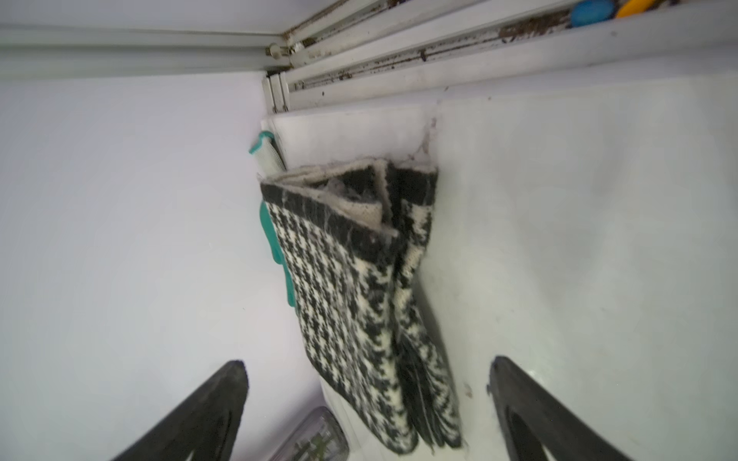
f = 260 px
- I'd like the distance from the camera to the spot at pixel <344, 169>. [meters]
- about 0.173 m
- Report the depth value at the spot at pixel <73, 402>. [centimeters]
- about 29.0 cm
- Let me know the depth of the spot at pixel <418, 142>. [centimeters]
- about 14.5 cm
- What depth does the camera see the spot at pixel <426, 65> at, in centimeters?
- about 14.0 cm
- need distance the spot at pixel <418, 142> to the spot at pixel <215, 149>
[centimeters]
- about 27.9 cm
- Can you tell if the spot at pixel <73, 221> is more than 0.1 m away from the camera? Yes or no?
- yes
